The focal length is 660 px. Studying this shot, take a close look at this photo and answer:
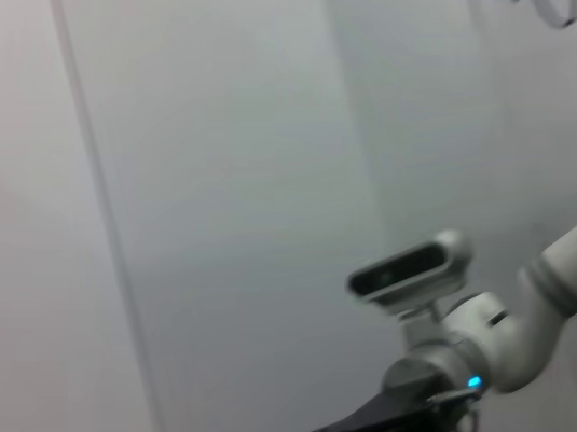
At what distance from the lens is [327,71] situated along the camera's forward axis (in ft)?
3.125

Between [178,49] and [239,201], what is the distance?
25.6cm

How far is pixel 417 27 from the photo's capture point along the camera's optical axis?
1442 millimetres

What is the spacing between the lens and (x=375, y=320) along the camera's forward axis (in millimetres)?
917

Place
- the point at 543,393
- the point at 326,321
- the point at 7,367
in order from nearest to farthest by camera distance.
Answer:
the point at 7,367, the point at 326,321, the point at 543,393

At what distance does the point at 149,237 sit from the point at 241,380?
0.815 feet

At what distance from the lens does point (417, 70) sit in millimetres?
1428

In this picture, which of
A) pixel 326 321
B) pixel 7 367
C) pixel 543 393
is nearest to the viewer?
pixel 7 367

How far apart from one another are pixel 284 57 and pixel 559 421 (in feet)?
2.886

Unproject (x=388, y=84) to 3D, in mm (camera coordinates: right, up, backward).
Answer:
(218, 287, -1437)

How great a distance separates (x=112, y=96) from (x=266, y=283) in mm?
371

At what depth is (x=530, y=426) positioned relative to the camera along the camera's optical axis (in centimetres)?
129.5

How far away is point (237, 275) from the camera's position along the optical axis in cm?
94.9

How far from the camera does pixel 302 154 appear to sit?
3.105 ft

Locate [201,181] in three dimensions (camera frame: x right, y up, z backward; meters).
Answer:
(-0.129, 0.051, -0.965)

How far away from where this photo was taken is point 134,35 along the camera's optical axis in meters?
1.017

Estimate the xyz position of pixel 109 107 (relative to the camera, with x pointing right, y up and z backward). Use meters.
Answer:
(-0.272, 0.166, -0.993)

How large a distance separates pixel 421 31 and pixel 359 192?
64.3 cm

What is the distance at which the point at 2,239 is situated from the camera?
0.742 metres

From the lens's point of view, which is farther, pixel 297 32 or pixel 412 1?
pixel 412 1

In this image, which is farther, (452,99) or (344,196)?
(452,99)

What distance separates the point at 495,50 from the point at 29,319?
43.24 inches

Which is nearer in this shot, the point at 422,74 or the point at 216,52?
the point at 216,52
